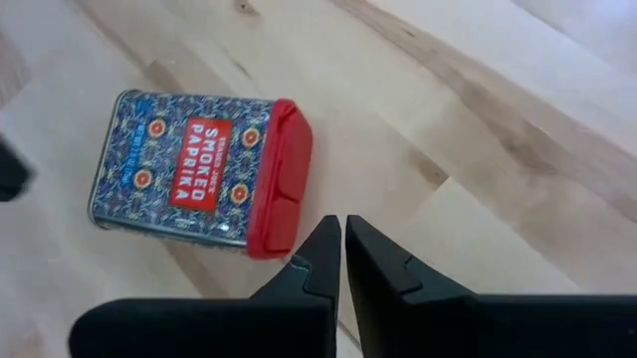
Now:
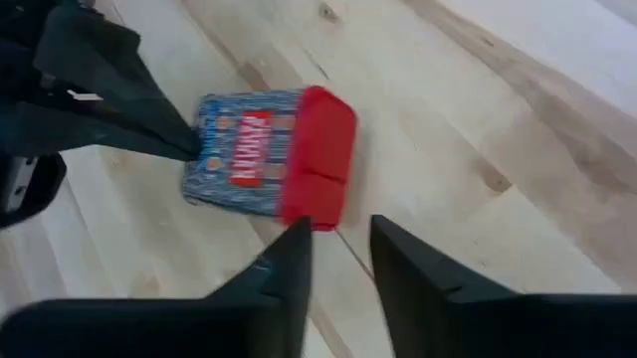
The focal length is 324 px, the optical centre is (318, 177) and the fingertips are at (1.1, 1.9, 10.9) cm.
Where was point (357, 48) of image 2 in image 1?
[280, 43]
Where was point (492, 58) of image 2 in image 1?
[414, 48]
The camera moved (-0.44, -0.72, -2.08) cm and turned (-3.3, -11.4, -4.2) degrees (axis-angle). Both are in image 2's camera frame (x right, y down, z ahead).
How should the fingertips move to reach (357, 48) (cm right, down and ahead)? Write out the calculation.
Same point in image 1: (280, 43)
Lens distortion: small
With the camera's turn undone = (280, 43) rotated by (3.3, 11.4, 4.2) degrees = (355, 21)
Parallax in y = 21 - 48 = -27 px
Pixels from centre = 21 - 177 = -156 px
Depth = (focal length * move down - pixels from centre * move ahead) / parallax = (324 * (-0.72) - (-156) * (-2.08)) / (-27) = (-233.28 - 324.48) / (-27) = -557.76 / (-27) = 20.7 cm
Right of the camera = (x - centre x) * depth / focal length = (357 - 318) * 20.7 / 324 = 2.5 cm
Down from the camera = (y - centre y) * depth / focal length = (48 - 177) * 20.7 / 324 = -8.2 cm
From the fingertips = (right, down, depth) - fingertips = (2.5, -8.2, 20.7) - (1.1, 1.9, 10.9) = (1.4, -10.1, 9.8) cm
If I closed now, would that point be between the fingertips? no
